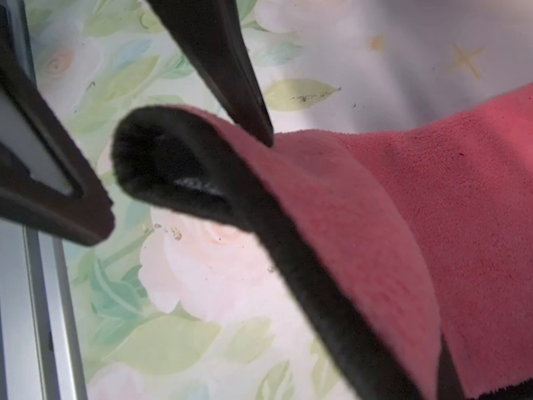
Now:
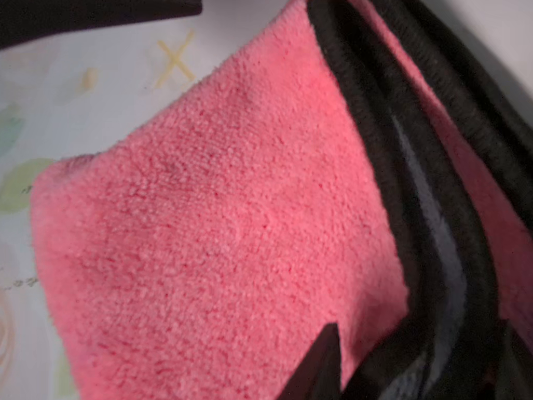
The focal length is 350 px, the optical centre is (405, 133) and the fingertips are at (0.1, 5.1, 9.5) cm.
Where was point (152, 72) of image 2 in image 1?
[441, 60]
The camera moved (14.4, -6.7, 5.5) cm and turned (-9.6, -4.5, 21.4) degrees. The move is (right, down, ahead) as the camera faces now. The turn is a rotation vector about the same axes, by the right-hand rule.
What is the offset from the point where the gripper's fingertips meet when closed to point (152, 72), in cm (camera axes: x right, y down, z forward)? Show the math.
Same point in image 1: (441, 60)
Lens distortion: small
With the camera's turn undone = (441, 60) rotated by (9.6, 4.5, -21.4) degrees = (429, -18)
Shift in x = 429 - 152 = 277 px
Pixels from centre = 429 - 405 = 24 px
Depth = (focal length * move right - pixels from centre * move ahead) / shift = (350 * 14.4 - 24 * 5.5) / 277 = (5040 - 132) / 277 = 4908 / 277 = 17.7 cm
Right of the camera ≈ -12.9 cm
Down from the camera ≈ -2.9 cm
Offset = (right, down, depth) - fingertips = (-12.9, -2.9, 17.7) - (0.1, 5.1, 9.5) = (-13.0, -8.0, 8.2) cm
If I closed now, would that point be between the fingertips? no
